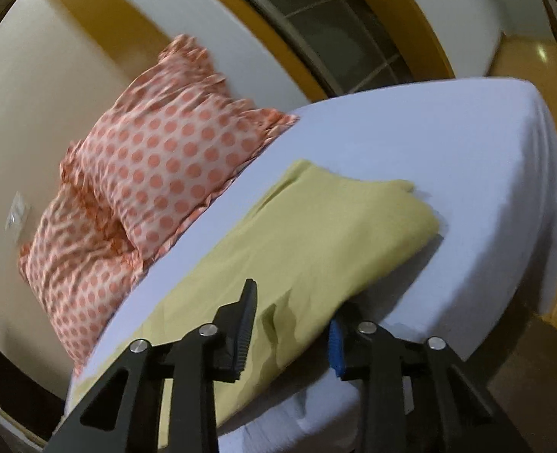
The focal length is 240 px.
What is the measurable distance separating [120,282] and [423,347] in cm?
59.5

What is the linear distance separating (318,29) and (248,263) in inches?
50.58

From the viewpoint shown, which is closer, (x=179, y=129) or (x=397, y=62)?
(x=179, y=129)

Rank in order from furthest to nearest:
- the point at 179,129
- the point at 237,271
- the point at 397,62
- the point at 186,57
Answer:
the point at 397,62, the point at 186,57, the point at 179,129, the point at 237,271

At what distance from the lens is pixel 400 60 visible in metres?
1.11

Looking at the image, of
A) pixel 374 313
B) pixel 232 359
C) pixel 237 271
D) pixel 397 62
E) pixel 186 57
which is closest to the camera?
pixel 232 359

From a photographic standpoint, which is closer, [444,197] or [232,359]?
[232,359]

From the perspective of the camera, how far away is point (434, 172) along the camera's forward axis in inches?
4.71

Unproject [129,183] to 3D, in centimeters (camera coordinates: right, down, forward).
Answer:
(-30.3, -8.7, 40.4)

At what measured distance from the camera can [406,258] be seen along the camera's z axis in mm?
98

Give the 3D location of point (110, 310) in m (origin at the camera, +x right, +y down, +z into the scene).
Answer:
(-0.416, 0.206, 0.446)

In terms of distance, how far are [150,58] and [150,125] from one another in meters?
0.29

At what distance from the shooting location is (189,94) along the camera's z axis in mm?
424

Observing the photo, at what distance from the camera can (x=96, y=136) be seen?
1.334 feet

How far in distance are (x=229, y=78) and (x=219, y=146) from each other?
0.31m

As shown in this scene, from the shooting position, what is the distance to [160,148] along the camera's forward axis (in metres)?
0.40

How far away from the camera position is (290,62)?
0.61m

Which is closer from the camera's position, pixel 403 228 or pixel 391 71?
pixel 403 228

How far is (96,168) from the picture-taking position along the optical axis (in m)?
0.42

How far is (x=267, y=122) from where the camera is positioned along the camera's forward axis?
48.8 cm

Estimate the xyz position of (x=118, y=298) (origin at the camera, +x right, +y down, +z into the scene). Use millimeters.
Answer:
(-387, 173, 453)

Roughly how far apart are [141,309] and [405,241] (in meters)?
0.39

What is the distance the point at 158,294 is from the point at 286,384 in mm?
278
